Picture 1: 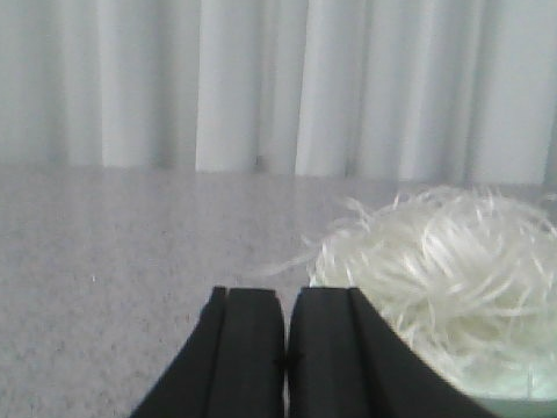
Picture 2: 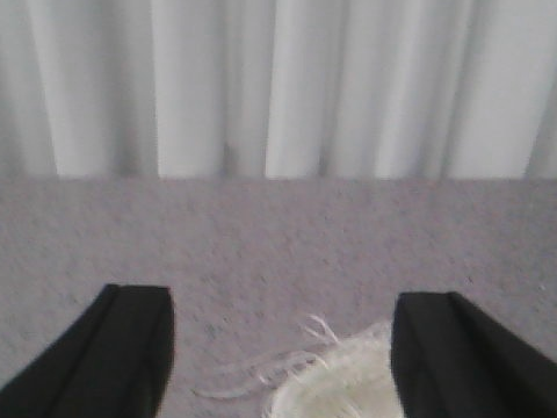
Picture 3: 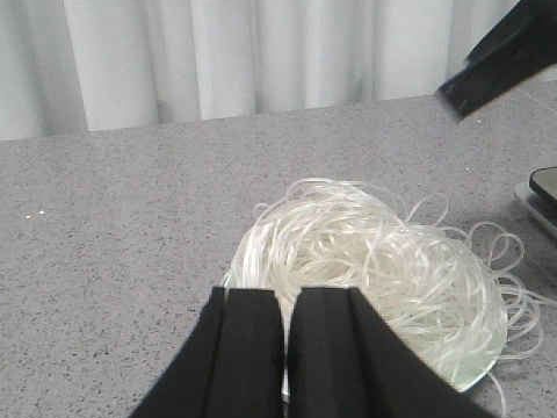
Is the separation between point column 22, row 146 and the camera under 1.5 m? Yes.
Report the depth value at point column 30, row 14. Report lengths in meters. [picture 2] About 0.560 m from the camera.
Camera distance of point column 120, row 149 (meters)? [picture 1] Estimated at 0.711 m.
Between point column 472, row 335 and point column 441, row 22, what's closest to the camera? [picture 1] Point column 472, row 335 is closer.
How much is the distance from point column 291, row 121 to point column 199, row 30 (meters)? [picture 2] That's roughly 0.139 m.
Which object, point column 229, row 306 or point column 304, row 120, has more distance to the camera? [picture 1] Point column 304, row 120, I'd say.
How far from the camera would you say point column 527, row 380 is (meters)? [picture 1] Maybe 0.286 m.
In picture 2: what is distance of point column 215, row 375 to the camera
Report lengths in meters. Roughly 0.431 m from the viewpoint.
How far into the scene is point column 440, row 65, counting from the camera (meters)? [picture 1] About 0.683 m from the camera.
